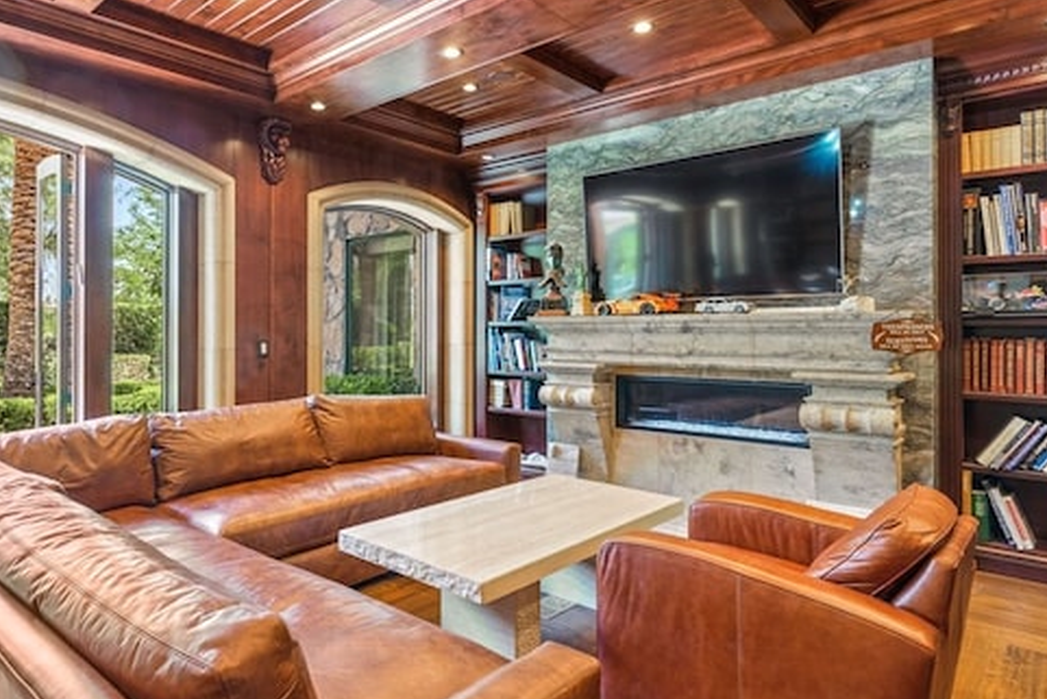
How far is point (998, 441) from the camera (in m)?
3.395
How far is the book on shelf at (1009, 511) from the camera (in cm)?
332.8
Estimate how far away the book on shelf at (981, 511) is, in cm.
345.3
